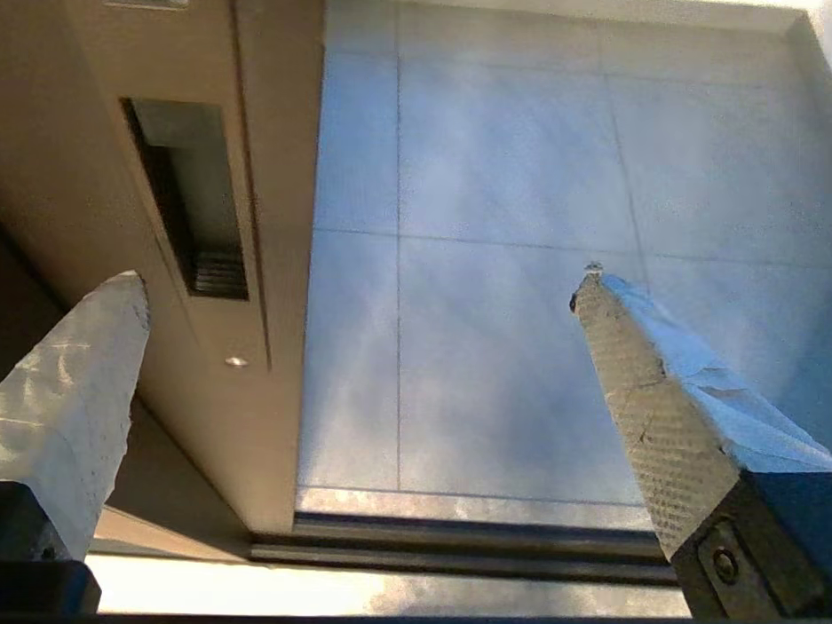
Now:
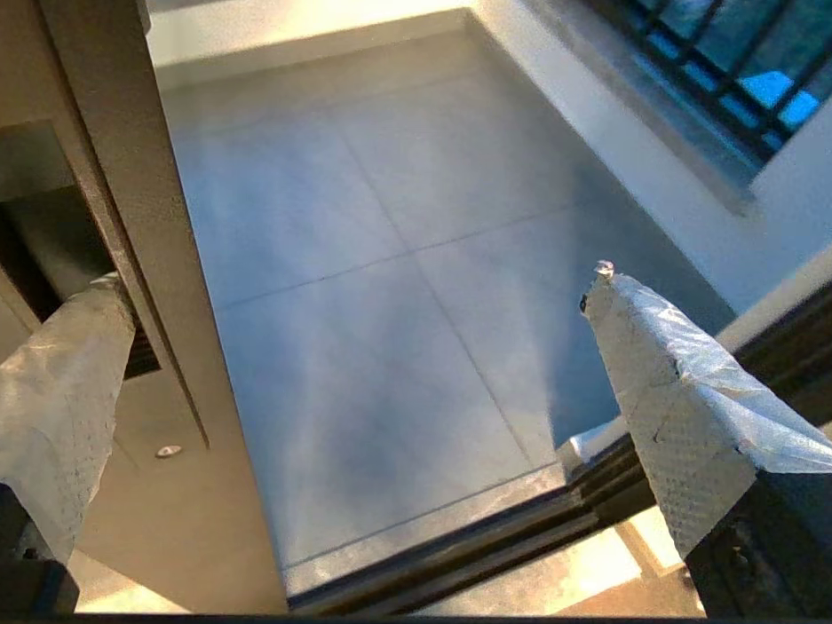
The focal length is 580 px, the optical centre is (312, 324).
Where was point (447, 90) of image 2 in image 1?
[742, 97]
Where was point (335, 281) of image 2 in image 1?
[559, 256]
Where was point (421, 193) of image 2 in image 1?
[674, 198]
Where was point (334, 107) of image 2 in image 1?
[613, 78]
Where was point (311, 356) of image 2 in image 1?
[513, 318]
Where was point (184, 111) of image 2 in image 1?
[461, 34]
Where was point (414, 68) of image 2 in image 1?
[713, 62]
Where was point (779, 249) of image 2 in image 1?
out of view
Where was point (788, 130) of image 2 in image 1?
out of view
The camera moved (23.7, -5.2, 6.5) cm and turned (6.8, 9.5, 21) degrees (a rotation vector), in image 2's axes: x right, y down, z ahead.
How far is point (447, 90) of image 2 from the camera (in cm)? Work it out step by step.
In image 1: (742, 97)
Lens distortion: too large to triangulate
Estimated depth: about 180.8 cm
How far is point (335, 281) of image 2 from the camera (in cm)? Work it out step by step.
In image 1: (559, 256)
Lens distortion: small
Corrected for the turn = (559, 256) rotated by (-6.8, -9.5, -21) degrees = (426, 264)
Parallax in x = 426 - 335 = 91 px
Pixels from centre = 426 - 312 = 114 px
Depth = (focal length * move right - pixels from centre * move ahead) / parallax = (580 * 23.7 - 114 * 6.5) / 91 = (13746 - 741) / 91 = 13005 / 91 = 142.9 cm
